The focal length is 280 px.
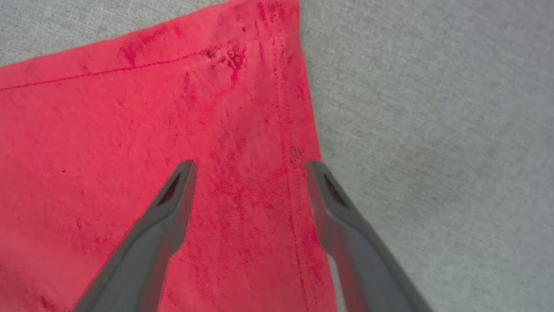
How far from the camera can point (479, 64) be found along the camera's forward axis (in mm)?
160

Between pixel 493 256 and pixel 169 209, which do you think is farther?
pixel 493 256

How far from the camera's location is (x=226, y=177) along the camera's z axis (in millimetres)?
149

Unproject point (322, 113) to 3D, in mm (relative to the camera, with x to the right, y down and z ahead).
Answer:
(24, -23, 152)

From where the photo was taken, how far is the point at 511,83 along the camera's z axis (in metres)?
0.165

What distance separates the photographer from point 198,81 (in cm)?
13.9

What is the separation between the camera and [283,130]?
0.484ft

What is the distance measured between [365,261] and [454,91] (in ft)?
0.432

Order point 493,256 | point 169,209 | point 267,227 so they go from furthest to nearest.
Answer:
point 493,256 > point 267,227 > point 169,209

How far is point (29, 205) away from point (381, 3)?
22.2cm

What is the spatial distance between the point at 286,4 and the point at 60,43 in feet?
0.385

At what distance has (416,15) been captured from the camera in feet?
0.496

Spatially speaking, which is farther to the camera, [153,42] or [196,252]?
[196,252]

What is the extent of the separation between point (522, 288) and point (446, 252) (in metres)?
0.068

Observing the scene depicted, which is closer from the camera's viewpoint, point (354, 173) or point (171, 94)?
point (171, 94)

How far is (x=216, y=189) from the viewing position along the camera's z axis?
149 millimetres

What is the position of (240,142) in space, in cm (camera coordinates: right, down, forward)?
(-1.9, -0.7, 14.6)

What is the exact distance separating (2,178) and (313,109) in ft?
0.578

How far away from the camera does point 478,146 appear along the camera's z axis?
16.8 centimetres

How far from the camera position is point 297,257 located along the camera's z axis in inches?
6.43

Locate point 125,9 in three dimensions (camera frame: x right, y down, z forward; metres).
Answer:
(-0.076, -0.074, 0.131)

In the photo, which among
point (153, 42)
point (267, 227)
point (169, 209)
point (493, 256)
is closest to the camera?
point (169, 209)

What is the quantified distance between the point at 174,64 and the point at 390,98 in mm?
115
